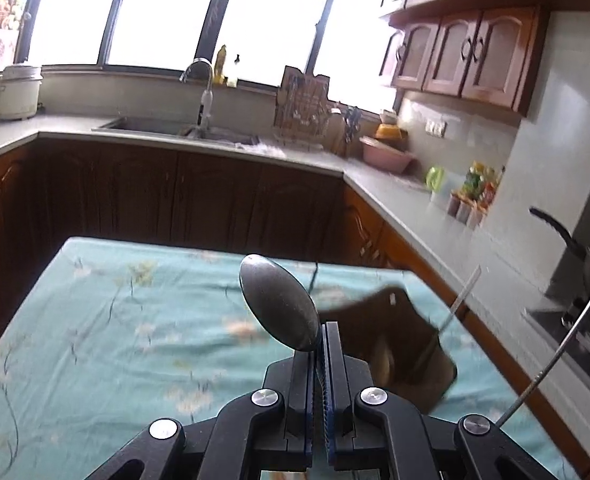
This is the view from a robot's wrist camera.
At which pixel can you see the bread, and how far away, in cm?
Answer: No bread visible.
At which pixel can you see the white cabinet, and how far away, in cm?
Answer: White cabinet not found.
